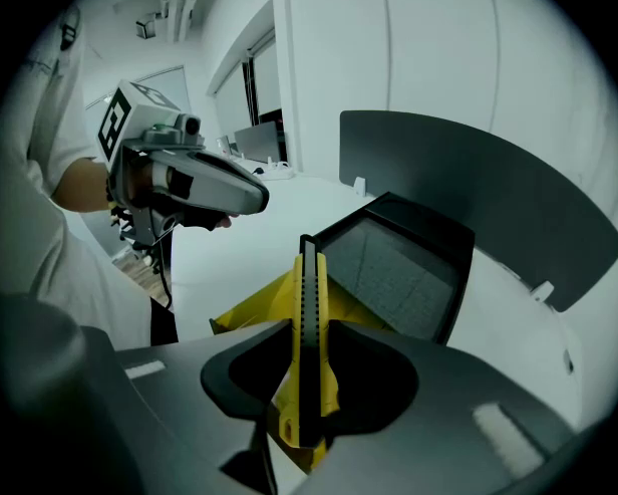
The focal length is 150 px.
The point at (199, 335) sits 19 centimeters from the camera.
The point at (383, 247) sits 22 centimeters from the camera.
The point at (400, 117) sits 25 centimeters from the camera.
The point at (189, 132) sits 11 centimeters from the camera.
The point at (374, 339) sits 7 centimeters from the camera.
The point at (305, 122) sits 61 centimeters from the camera.
